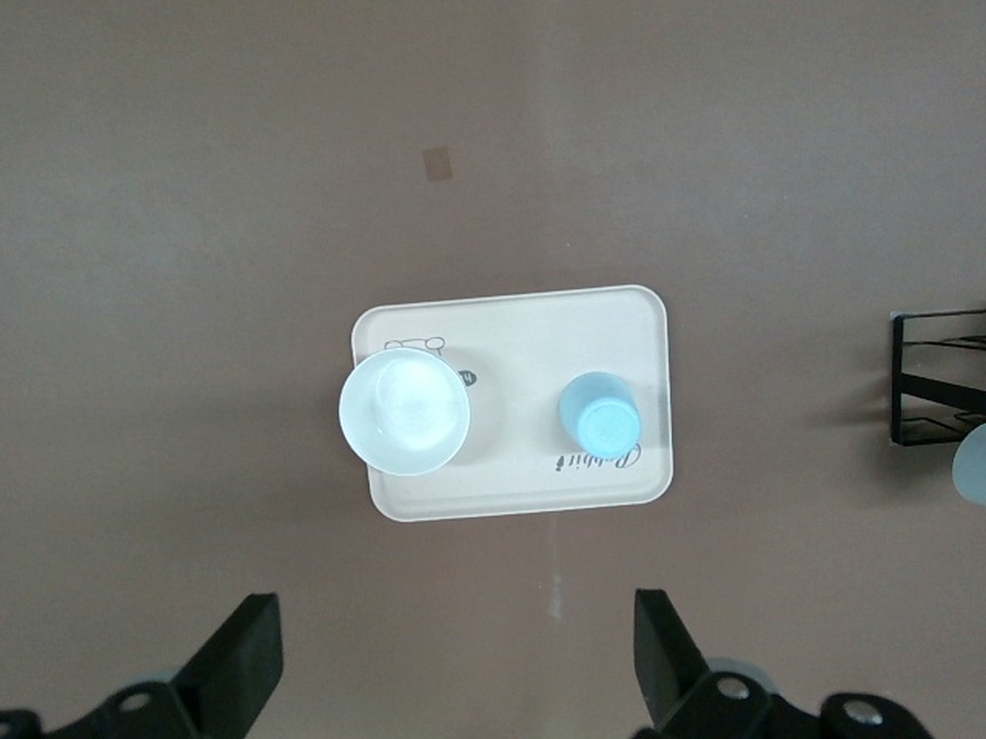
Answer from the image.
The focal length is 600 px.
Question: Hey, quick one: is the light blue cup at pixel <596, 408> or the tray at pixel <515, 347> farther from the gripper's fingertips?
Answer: tray

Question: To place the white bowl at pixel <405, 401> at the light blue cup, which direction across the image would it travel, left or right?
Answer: right

